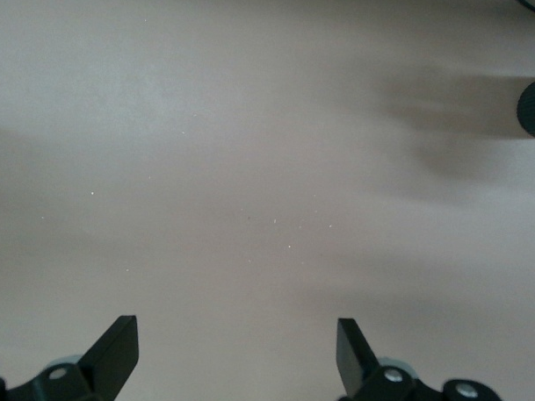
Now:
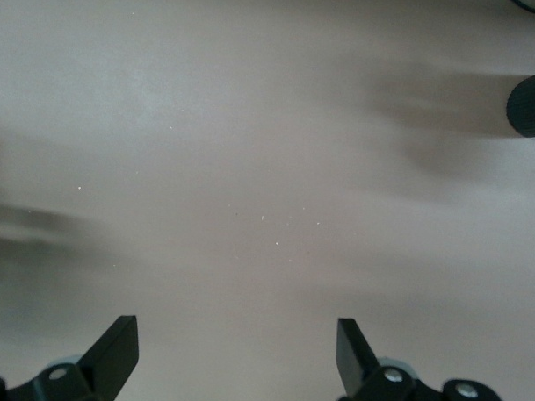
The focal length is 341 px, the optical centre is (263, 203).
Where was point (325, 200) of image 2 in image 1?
[337, 203]
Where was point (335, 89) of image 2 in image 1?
[345, 93]
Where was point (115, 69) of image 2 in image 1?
[127, 75]
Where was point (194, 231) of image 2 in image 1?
[206, 234]
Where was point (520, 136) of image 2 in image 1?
[531, 137]
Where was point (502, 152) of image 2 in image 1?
[513, 153]
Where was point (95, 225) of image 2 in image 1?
[108, 229]
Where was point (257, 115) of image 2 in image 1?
[269, 119]
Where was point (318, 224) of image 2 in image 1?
[330, 226]
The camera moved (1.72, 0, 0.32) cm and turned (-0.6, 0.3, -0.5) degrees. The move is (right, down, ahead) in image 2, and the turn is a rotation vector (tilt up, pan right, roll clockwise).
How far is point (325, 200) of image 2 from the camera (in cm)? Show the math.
Match in image 1: (337, 203)
Lens distortion: small
Without the rotation = (337, 203) rotated by (0.6, -0.3, 0.5) degrees = (335, 200)
Parallax in x = 335 - 325 = 10 px
Pixels from centre = 335 - 263 = 72 px
Depth = (focal length * move right - pixels from centre * move ahead) / parallax = (341 * 1.72 - 72 * 0.32) / 10 = (586.52 - 23.04) / 10 = 563.48 / 10 = 56.3 cm
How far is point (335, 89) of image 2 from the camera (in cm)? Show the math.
Match in image 1: (345, 93)
Lens distortion: small
Without the rotation = (345, 93) rotated by (0.6, -0.3, 0.5) degrees = (344, 90)
Parallax in x = 344 - 335 = 9 px, too small to triangulate
Estimated depth: about 54.4 cm
